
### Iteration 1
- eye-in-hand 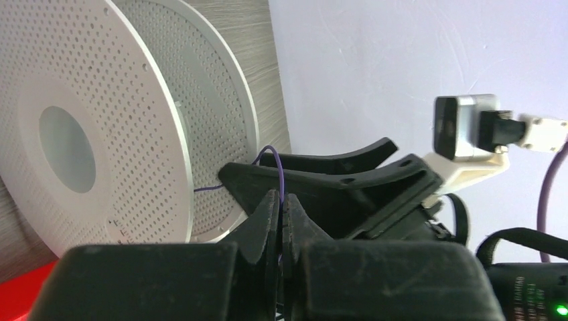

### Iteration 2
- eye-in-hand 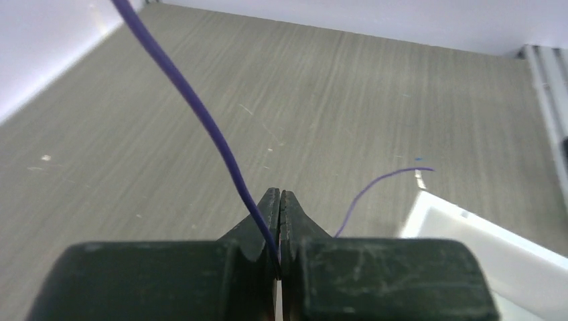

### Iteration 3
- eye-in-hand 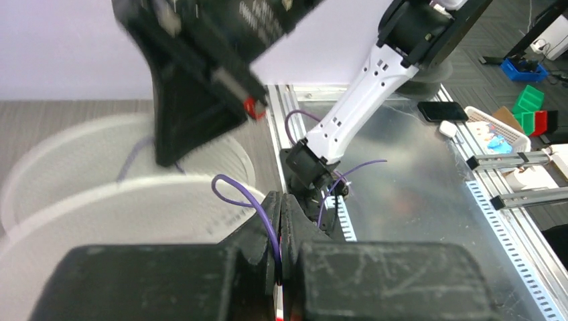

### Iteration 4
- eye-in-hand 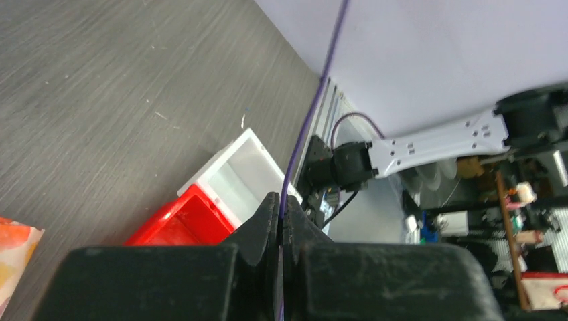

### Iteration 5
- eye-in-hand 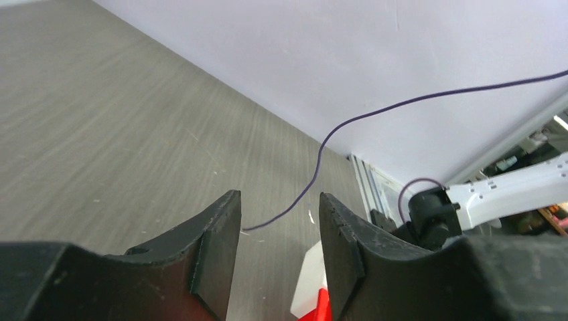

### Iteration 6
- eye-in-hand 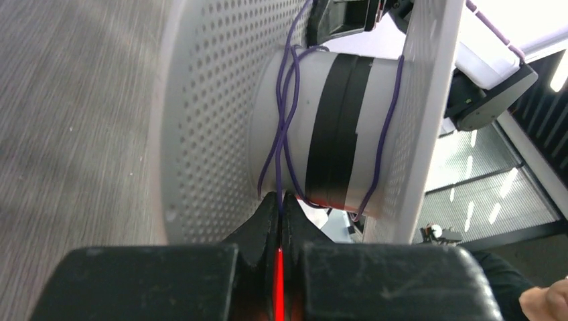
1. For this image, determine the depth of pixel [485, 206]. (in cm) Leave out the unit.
366.3
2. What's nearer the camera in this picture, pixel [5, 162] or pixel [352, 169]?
pixel [352, 169]
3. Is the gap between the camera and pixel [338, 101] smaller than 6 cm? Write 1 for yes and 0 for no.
0
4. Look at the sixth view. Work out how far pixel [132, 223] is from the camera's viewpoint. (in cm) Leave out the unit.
23.5
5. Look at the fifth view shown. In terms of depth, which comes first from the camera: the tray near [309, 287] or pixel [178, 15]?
tray near [309, 287]
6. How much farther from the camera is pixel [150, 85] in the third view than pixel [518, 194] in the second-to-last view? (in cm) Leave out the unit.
24.0
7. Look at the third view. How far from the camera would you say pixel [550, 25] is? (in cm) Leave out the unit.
264.1
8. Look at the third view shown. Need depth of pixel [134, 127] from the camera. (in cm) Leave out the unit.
20.5
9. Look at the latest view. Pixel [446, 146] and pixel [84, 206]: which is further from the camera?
pixel [446, 146]
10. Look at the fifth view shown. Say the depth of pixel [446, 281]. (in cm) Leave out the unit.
3.9
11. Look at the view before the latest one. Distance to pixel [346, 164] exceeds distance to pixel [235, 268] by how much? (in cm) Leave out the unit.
40.9
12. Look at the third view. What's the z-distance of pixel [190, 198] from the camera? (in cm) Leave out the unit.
17.8
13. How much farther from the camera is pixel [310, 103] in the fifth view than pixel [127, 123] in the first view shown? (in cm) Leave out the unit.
58.1
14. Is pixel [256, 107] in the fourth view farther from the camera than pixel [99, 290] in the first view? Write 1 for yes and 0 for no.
1
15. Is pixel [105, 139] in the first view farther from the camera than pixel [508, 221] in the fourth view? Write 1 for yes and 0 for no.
0
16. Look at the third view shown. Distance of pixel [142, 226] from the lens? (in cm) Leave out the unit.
17.5
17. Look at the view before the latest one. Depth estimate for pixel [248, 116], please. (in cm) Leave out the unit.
61.9
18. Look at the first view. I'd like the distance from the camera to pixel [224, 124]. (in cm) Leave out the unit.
19.3
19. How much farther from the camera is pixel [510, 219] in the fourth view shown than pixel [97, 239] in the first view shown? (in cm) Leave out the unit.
216.8
